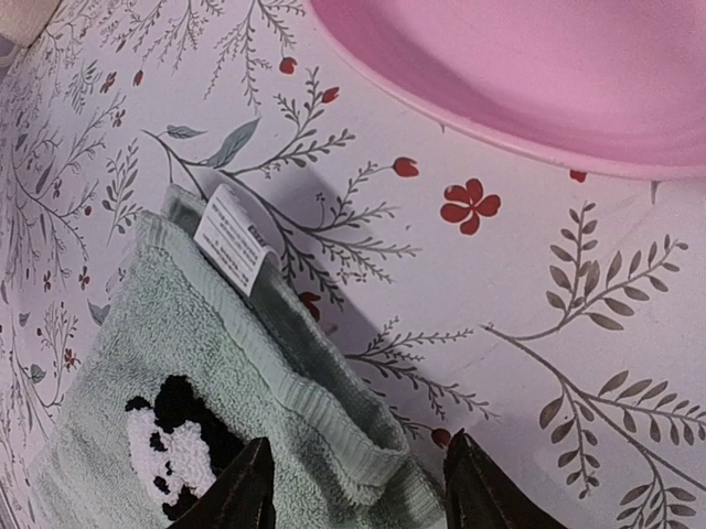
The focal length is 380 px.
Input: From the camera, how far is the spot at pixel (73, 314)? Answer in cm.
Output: 17.0 centimetres
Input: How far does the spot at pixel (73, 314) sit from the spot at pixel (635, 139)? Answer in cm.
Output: 26.3 centimetres
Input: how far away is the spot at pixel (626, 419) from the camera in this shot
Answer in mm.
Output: 82 millimetres
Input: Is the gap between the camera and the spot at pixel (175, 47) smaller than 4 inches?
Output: no
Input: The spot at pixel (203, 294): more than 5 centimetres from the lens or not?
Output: yes
